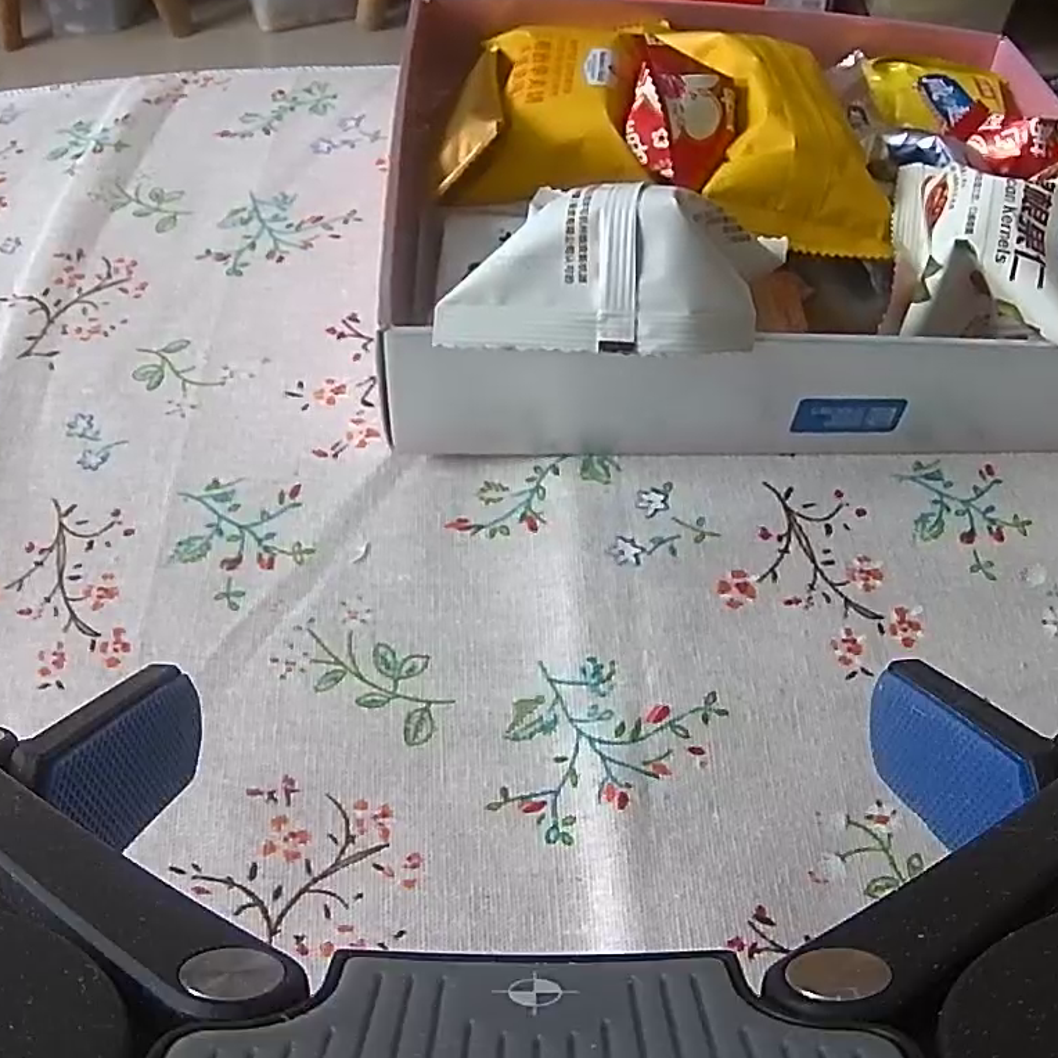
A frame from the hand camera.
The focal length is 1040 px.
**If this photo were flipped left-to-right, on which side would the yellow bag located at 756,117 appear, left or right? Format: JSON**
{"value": "left"}

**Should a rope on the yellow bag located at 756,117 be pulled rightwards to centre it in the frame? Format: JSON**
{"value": "no"}

